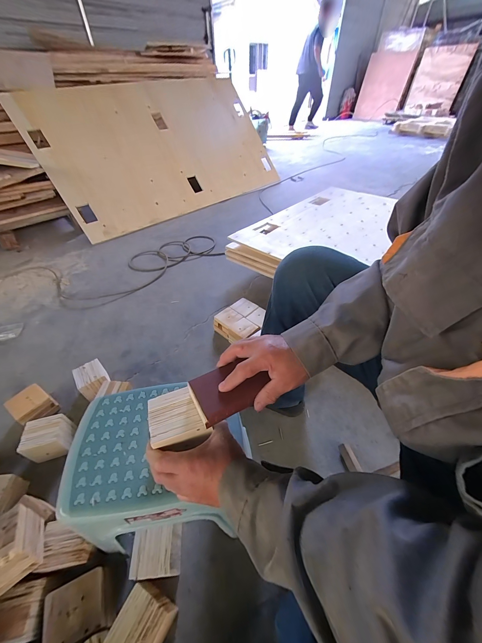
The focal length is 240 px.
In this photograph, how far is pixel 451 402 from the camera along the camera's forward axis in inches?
7.35

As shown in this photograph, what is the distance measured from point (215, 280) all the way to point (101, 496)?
3.692ft

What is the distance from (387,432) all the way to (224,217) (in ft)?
6.018

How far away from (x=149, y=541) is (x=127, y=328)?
0.804 meters

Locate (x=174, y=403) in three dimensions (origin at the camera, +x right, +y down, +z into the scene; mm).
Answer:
(-109, 134, 398)

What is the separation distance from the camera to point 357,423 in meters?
0.769

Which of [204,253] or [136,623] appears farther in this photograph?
[204,253]

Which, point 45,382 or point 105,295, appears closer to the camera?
point 45,382

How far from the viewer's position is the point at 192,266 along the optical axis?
4.893ft

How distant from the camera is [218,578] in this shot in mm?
533

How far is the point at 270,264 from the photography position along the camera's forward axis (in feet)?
3.776

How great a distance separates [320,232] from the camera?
1.295m

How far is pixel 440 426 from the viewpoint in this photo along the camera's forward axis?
188 millimetres

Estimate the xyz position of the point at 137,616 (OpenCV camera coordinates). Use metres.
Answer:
(-0.186, 0.529, 0.437)

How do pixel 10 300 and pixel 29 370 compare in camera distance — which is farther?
pixel 10 300

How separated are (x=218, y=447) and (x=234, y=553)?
1.304 ft

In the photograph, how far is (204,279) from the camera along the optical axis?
4.576 ft

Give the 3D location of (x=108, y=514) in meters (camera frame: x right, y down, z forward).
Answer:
(-0.203, 0.296, 0.375)

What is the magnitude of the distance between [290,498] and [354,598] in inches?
3.21

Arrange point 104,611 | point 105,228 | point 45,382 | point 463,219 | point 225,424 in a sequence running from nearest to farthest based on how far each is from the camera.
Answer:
point 463,219
point 225,424
point 104,611
point 45,382
point 105,228

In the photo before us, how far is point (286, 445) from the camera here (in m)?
0.723

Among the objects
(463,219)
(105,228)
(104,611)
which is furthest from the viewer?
(105,228)

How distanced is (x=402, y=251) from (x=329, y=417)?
2.176 ft
